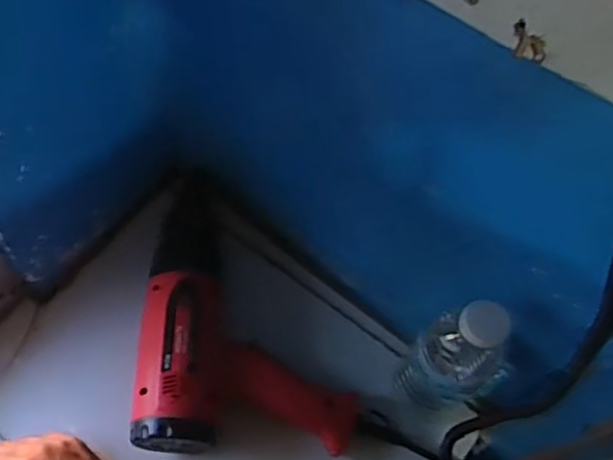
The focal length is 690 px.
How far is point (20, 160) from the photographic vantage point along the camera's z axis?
1.707 ft

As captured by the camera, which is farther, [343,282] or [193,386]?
[343,282]

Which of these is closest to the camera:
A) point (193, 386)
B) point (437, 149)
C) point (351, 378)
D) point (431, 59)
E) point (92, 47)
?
point (431, 59)

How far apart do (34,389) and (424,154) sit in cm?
42.9

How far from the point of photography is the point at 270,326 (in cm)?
67.7

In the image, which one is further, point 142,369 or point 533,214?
point 142,369

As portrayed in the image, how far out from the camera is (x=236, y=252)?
0.687 metres

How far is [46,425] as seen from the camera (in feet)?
2.008

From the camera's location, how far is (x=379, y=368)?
65.1 centimetres

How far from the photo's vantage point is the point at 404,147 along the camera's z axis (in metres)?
0.458

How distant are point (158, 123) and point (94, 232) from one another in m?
0.139

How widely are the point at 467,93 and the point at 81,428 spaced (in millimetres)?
454

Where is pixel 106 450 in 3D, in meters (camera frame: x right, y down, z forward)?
(-0.182, 0.199, 0.604)

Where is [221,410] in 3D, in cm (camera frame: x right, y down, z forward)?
(-7.6, 15.8, 59.3)

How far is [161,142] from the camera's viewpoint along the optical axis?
24.71 inches

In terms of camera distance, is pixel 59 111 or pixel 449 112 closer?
pixel 449 112

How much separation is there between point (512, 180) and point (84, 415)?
438 mm

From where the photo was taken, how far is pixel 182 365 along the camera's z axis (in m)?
0.569

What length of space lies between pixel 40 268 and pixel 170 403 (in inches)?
7.47

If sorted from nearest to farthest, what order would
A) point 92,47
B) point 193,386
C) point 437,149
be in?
point 437,149 → point 92,47 → point 193,386

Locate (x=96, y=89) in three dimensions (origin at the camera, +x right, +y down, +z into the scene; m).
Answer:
(-0.171, -0.112, 0.545)

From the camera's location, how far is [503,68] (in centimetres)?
33.8

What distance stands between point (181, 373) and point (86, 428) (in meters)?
0.125
